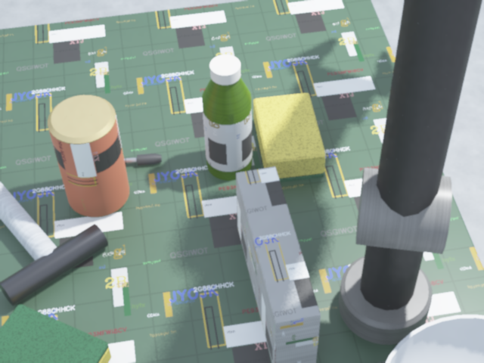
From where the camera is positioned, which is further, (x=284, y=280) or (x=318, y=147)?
(x=318, y=147)

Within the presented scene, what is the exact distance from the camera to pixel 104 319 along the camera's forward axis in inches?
32.38

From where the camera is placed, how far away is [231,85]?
33.17 inches

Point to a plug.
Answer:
(144, 159)

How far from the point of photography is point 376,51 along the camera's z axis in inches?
41.91

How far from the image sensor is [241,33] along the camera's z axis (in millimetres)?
1091

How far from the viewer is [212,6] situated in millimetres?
1128

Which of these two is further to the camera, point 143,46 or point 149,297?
point 143,46

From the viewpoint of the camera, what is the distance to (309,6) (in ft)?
3.689

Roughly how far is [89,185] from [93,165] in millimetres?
30

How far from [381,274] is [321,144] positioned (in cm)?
21.2

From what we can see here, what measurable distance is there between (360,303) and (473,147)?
1.396m

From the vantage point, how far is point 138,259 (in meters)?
0.868

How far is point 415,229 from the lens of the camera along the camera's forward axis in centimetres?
68.0

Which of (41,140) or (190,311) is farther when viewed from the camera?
(41,140)

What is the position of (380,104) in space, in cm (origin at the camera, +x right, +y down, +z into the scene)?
(16.3, -9.0, 100.4)

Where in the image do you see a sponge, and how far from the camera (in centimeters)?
(289, 137), 92.3 centimeters

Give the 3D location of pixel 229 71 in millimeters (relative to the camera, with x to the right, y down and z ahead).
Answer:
(-12, -107, 832)

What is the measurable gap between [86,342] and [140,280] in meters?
0.097
